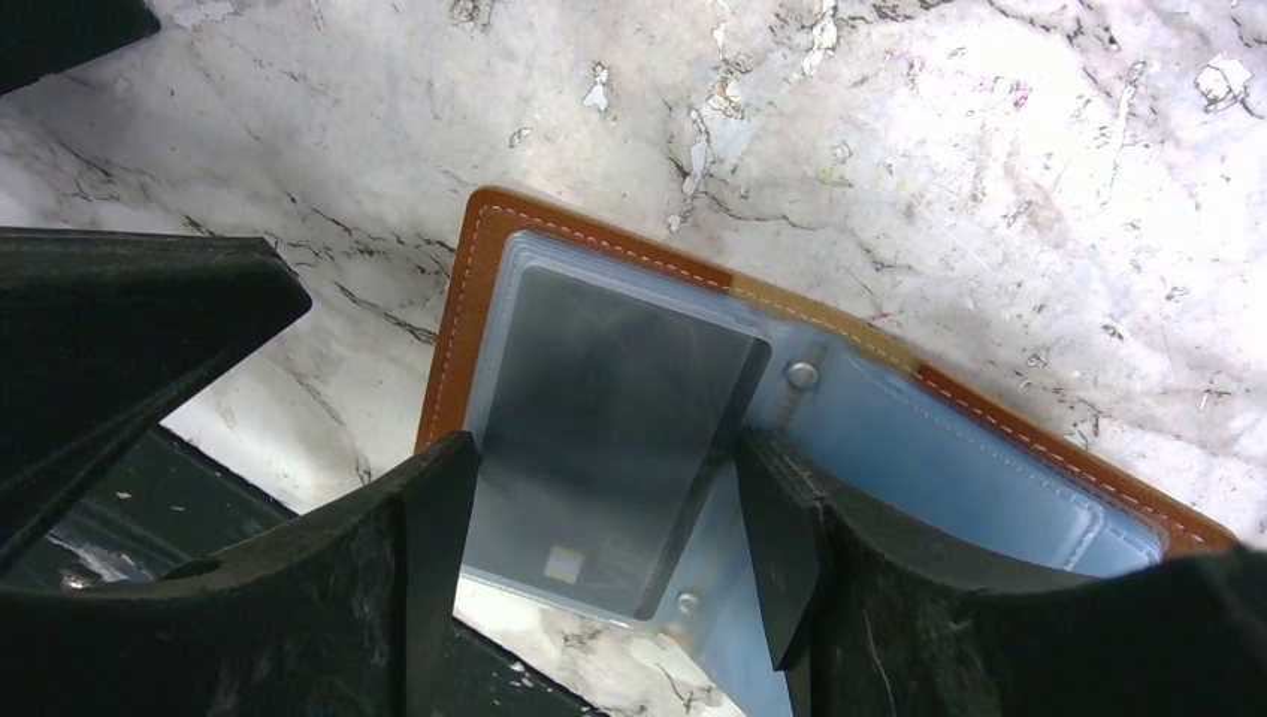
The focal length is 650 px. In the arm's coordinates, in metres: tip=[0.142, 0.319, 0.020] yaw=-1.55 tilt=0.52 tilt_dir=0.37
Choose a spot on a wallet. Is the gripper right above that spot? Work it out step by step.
Wallet: at (622, 351)
Going straight down, the gripper lands at: (610, 438)
Error right in the picture ≈ 0.003 m
Error up in the picture ≈ 0.022 m
Picture right, in the arm's axes = (cos(yaw), sin(yaw)) = (cos(-1.55), sin(-1.55)) = (0.021, -1.000)
Picture up, in the arm's axes = (-sin(yaw), cos(yaw)) = (1.000, 0.021)
Move = error right * picture right + error up * picture up = 0.003 * (0.021, -1.000) + 0.022 * (1.000, 0.021) = (0.022, -0.003) m
Target = tip + move = (0.142, 0.319) + (0.022, -0.003) = (0.164, 0.316) m
Length of the move = sqrt(0.022^2 + (-0.003)^2) = 0.022 m
Lined up (within 0.02 m)? 0.022 >= 0.02, so no
